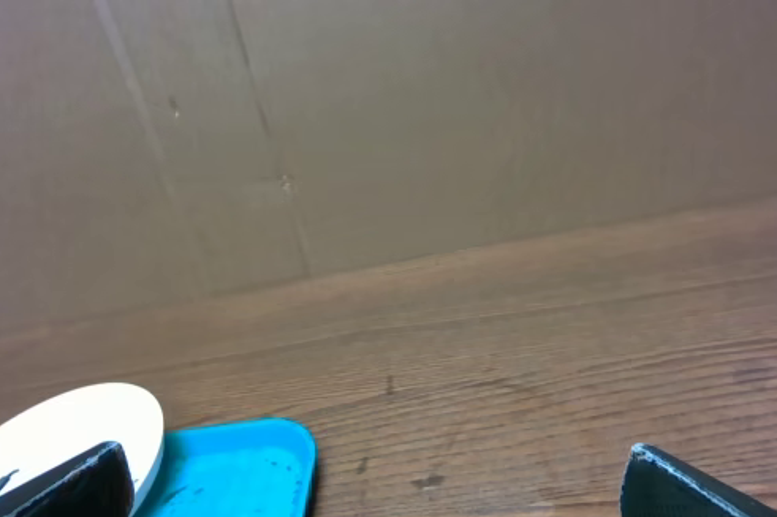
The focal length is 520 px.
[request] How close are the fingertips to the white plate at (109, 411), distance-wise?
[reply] 39.7 centimetres
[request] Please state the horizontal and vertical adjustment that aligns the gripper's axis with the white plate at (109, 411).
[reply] left: 21.8 centimetres, down: 20.0 centimetres
